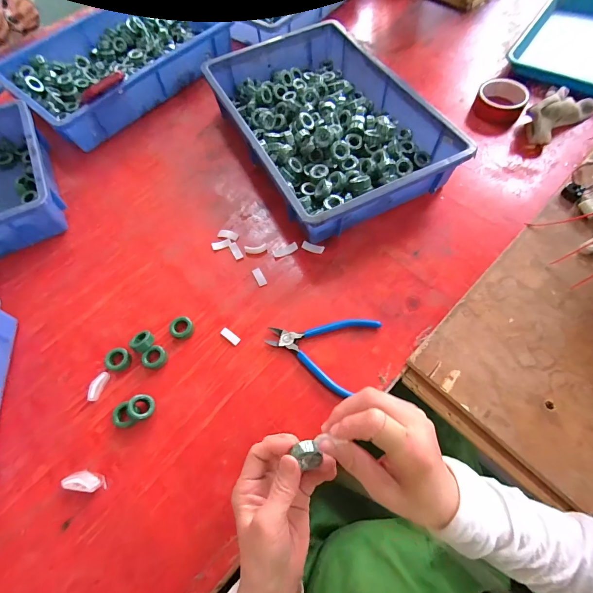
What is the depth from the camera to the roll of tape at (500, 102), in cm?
61.3
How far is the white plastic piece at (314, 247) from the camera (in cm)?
51.2
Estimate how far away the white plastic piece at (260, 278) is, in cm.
49.2
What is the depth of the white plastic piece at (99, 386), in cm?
42.9
